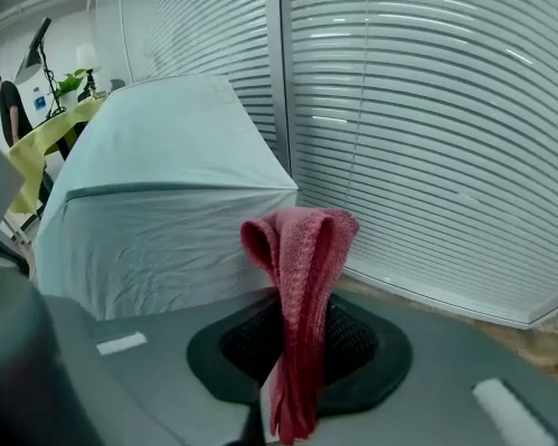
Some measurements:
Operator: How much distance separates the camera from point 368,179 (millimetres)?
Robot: 348
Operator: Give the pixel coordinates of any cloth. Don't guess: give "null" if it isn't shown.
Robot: 300,247
